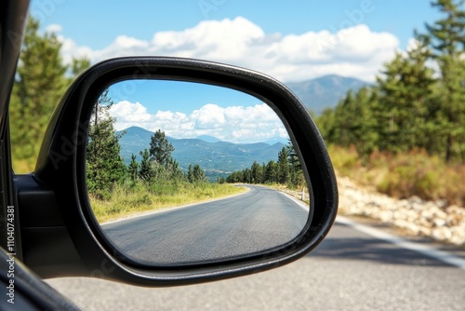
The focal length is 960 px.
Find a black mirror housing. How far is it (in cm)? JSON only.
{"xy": [74, 194], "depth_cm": 69.0}
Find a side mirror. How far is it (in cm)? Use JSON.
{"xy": [194, 222], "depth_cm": 75.1}
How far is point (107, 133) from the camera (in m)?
0.709
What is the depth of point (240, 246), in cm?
77.2
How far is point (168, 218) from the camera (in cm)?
73.7
